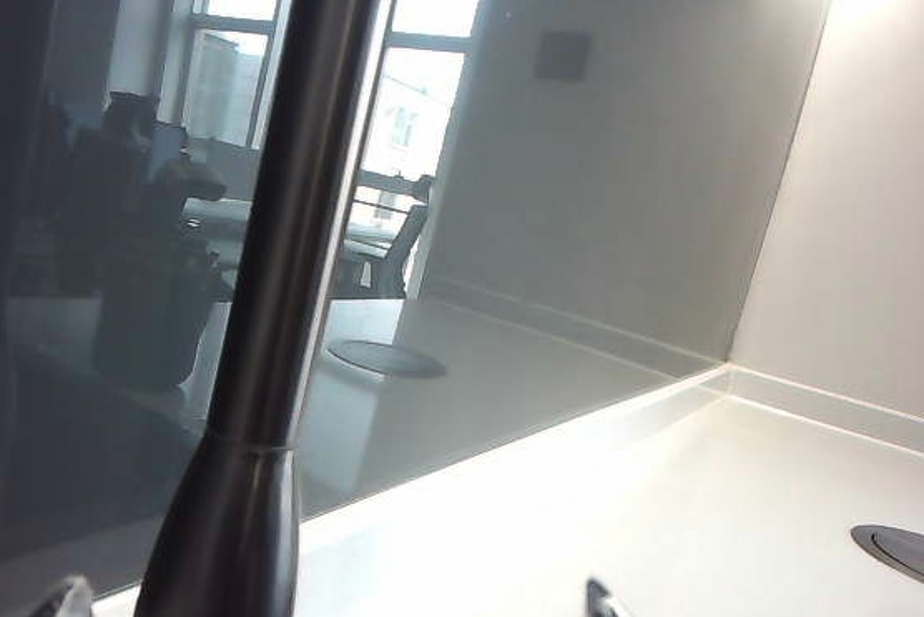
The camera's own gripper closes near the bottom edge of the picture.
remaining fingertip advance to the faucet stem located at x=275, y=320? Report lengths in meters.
0.095
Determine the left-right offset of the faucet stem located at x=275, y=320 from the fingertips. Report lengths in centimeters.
left by 2.4
